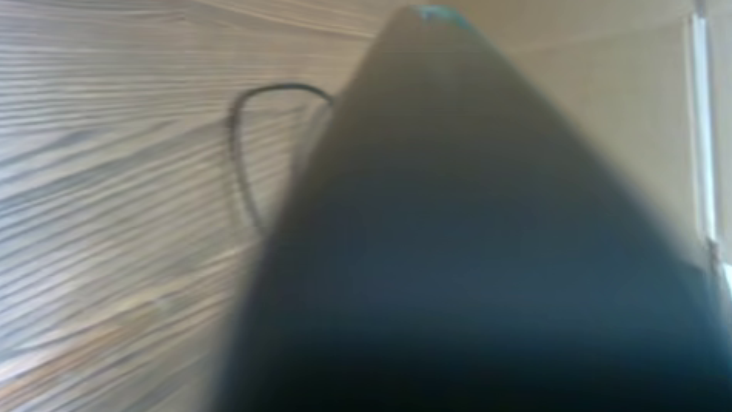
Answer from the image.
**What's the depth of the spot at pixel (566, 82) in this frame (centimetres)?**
Roughly 88.6 cm from the viewpoint.

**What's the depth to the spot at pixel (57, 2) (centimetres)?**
Around 33.7 cm.

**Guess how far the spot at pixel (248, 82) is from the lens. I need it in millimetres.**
494 mm or so.

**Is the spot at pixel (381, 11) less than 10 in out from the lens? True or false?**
False

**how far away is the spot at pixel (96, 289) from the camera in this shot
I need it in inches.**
13.5 in or so.

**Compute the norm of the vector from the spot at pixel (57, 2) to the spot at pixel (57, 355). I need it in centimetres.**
Estimated: 22.9 cm.

